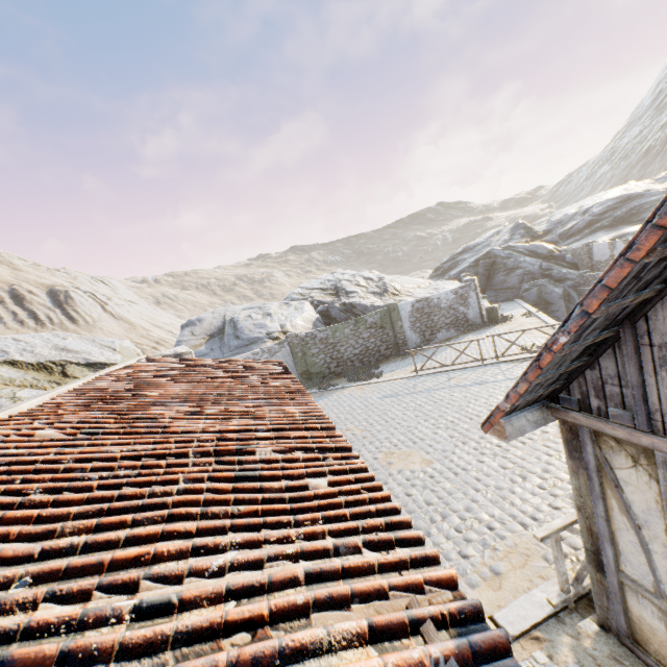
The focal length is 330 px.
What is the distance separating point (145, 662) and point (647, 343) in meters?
3.67

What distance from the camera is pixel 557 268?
27.3m

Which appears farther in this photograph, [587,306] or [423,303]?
[423,303]

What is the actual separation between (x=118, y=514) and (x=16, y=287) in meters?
47.8

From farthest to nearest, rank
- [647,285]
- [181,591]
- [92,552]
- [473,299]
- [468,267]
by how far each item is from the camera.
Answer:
[468,267], [473,299], [647,285], [92,552], [181,591]

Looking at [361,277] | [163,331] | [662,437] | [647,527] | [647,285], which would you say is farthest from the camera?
[163,331]

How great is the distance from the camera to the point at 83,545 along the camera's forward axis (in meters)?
2.08

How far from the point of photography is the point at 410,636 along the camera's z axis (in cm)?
168

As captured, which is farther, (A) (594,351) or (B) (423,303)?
(B) (423,303)

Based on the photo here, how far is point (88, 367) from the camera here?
14531 mm

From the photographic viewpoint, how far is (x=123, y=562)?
6.48 feet

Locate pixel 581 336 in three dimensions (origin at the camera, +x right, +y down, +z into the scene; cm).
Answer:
(185, 2, 249)

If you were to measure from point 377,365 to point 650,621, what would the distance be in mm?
15316

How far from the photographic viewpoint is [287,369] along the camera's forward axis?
9500 mm

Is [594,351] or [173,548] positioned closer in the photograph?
[173,548]

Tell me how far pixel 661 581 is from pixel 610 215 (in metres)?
39.5

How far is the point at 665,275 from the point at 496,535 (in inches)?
215

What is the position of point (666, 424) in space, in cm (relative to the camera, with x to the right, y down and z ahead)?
(260, 71, 260)

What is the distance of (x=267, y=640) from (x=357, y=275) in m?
30.9

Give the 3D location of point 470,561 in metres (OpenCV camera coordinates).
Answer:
(2.29, 3.80, 5.56)

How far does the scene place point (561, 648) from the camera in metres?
4.07

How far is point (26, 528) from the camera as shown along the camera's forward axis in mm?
2178

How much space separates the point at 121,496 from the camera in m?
2.66
